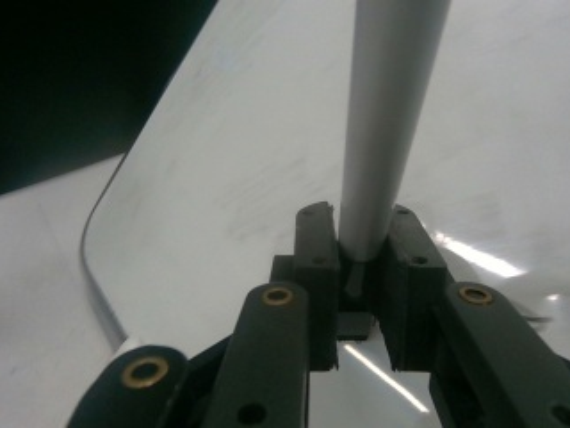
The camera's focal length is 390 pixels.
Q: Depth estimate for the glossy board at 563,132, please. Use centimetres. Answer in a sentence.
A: It's about 9.8 cm away.
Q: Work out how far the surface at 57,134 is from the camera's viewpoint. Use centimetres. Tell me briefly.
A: Looks like 39.1 cm.
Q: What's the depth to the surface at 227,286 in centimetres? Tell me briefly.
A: 16.2 cm or so.
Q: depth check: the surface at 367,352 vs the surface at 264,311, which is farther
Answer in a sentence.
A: The surface at 367,352 lies farther out.
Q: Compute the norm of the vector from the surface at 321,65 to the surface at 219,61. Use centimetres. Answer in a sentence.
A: They're about 8.4 cm apart.
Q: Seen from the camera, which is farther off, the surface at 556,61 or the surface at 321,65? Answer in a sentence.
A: It would be the surface at 321,65.
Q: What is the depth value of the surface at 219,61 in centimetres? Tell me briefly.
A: Close to 23.2 cm.
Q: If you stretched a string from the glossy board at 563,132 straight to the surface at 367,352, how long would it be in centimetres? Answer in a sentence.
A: I'd say 7.9 cm.
